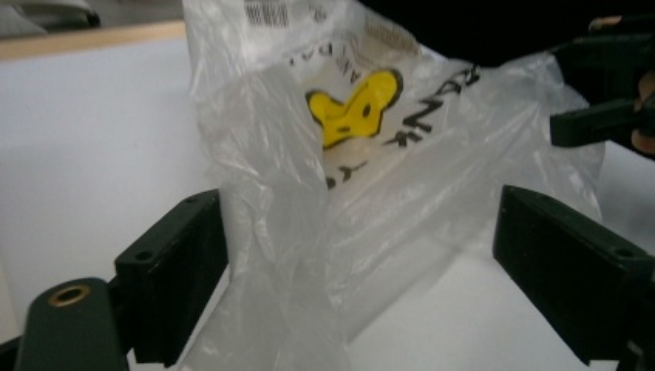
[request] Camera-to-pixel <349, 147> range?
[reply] Around 28.3 cm
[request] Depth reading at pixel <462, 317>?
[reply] Around 20.5 cm
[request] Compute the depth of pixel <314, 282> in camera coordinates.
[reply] Around 20.6 cm
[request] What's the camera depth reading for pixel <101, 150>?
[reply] Around 25.6 cm
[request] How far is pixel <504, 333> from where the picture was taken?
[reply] Around 20.1 cm
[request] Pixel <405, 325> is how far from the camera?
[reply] Around 19.6 cm
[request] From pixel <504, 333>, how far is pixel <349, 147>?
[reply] Around 17.1 cm
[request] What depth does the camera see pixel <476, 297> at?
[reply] Around 21.6 cm
